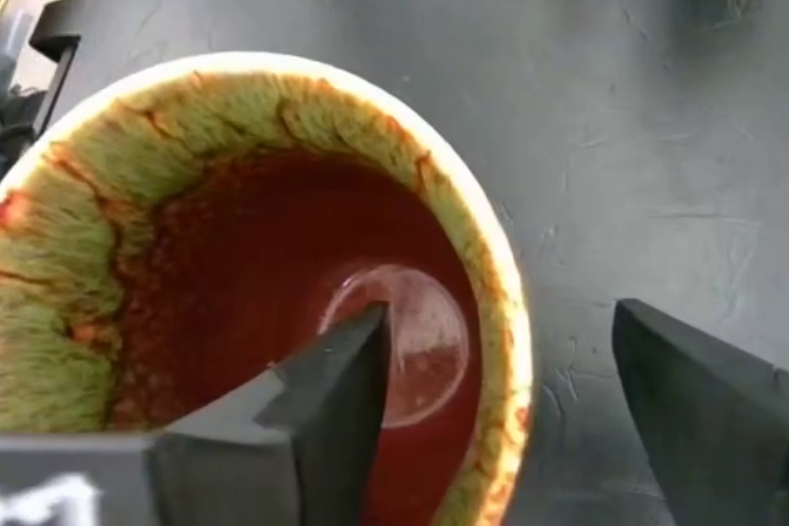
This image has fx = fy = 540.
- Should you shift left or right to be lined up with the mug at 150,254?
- Left
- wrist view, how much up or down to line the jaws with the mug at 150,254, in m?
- 0.005 m up
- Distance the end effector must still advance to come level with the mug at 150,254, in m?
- About 0.020 m
